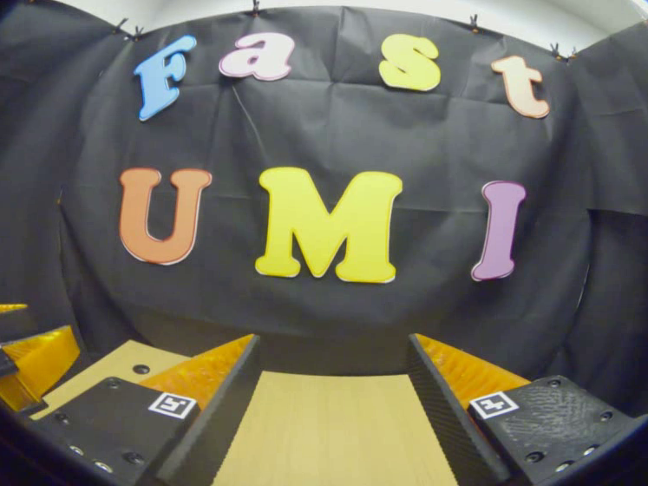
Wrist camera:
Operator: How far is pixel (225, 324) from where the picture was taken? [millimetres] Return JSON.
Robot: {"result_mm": 725}
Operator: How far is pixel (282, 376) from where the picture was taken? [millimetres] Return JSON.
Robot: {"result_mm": 731}
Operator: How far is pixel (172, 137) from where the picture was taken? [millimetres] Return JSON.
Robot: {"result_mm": 668}
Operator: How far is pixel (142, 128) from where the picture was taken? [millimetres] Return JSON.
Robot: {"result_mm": 670}
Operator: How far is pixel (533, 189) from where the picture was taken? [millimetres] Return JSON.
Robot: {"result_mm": 644}
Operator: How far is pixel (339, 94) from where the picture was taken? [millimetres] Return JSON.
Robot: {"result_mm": 632}
